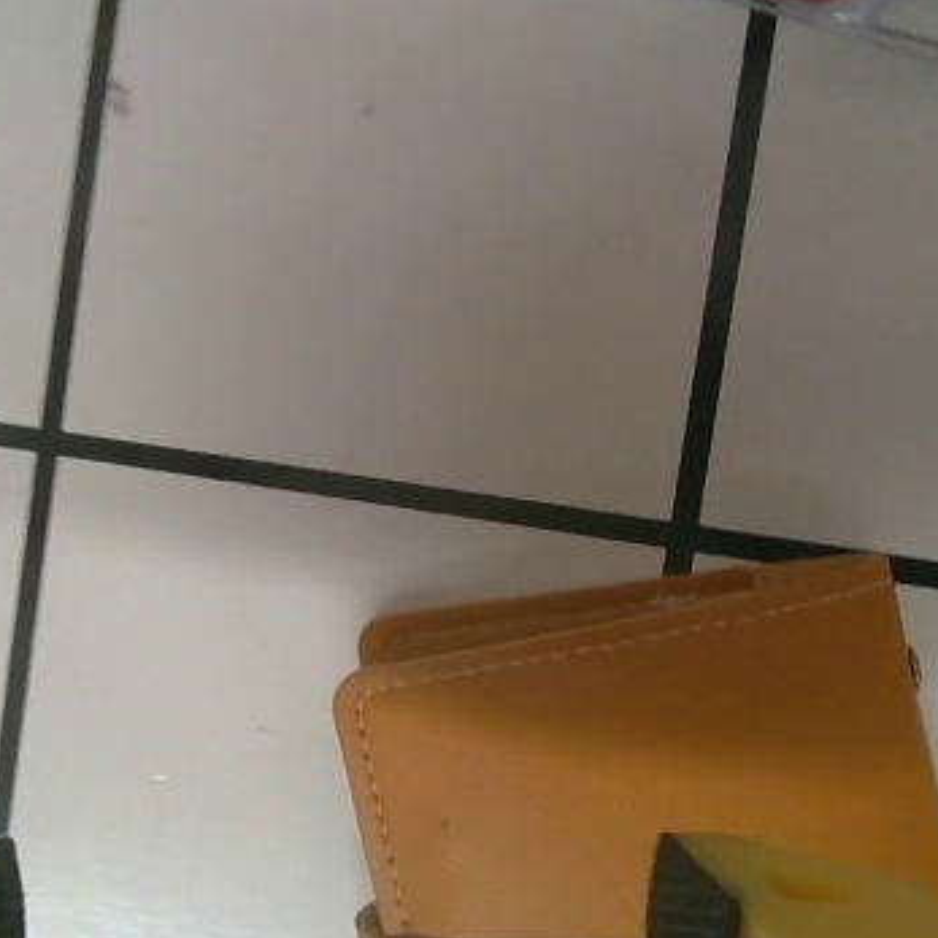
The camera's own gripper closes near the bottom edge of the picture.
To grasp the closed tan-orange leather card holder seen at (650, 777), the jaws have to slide right.
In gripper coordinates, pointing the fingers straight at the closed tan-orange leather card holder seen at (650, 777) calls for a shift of 1.7 inches right and 0.9 inches down.
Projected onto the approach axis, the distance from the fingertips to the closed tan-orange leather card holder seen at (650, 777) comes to 1.6 inches.
